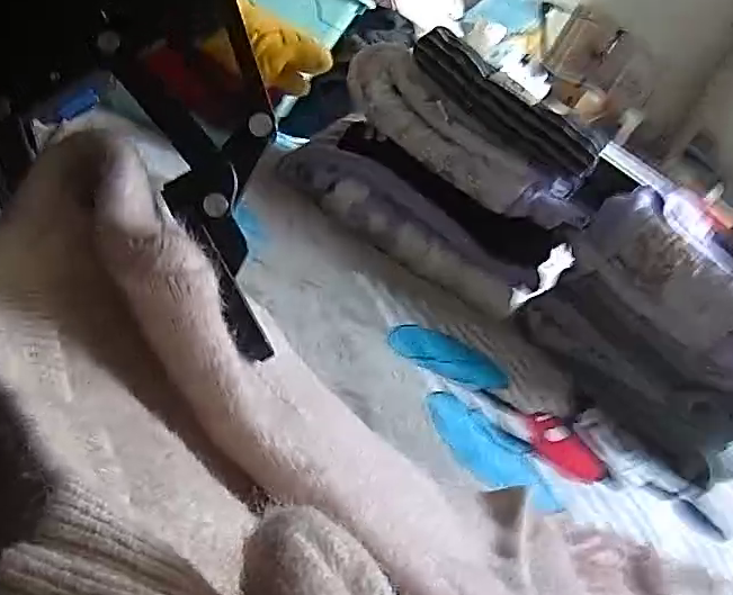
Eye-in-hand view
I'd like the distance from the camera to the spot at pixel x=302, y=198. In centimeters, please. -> 82.1 cm
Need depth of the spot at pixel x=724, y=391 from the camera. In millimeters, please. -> 715 mm
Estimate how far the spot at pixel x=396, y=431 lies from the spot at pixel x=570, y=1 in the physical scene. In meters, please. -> 1.949 m
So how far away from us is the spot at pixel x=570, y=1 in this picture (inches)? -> 84.6 in
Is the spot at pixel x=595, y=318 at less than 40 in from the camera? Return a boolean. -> true
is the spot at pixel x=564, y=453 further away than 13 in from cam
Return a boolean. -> true
